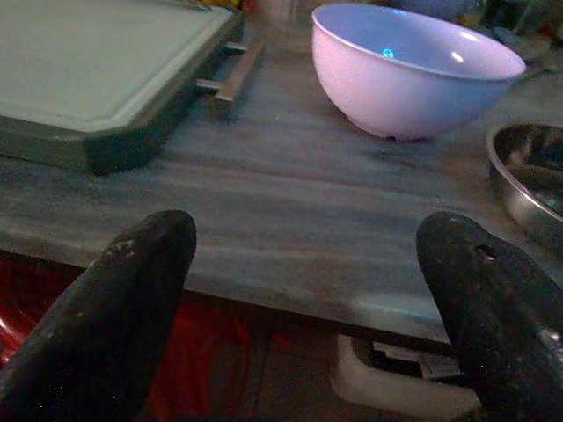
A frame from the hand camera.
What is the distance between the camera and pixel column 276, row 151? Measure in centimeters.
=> 22.9 centimeters
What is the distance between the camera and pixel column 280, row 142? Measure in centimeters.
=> 23.7 centimeters
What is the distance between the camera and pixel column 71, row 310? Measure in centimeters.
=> 5.9 centimeters
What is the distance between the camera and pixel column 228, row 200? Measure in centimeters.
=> 19.1 centimeters
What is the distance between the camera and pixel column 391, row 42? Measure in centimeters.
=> 29.5 centimeters
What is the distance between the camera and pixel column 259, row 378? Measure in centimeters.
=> 81.2 centimeters
